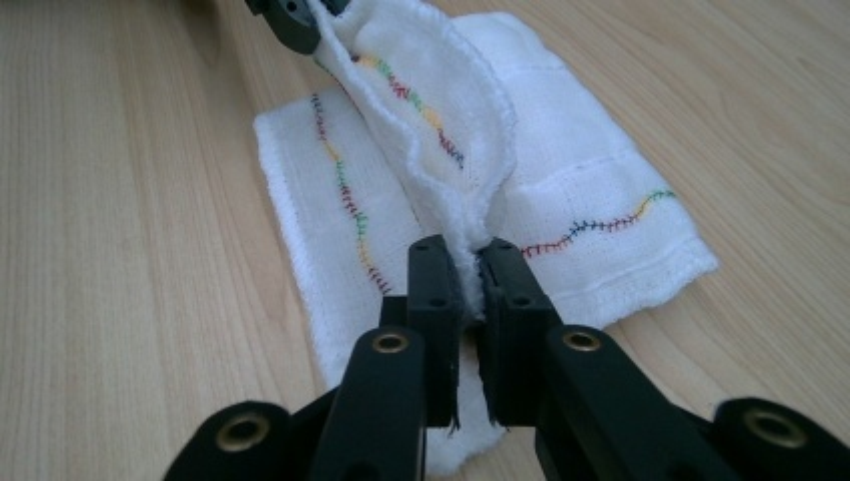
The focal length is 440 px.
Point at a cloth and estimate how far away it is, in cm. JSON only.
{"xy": [464, 145], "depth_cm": 11.4}
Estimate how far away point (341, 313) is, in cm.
14.7
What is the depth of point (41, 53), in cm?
21.5
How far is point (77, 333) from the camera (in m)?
0.143
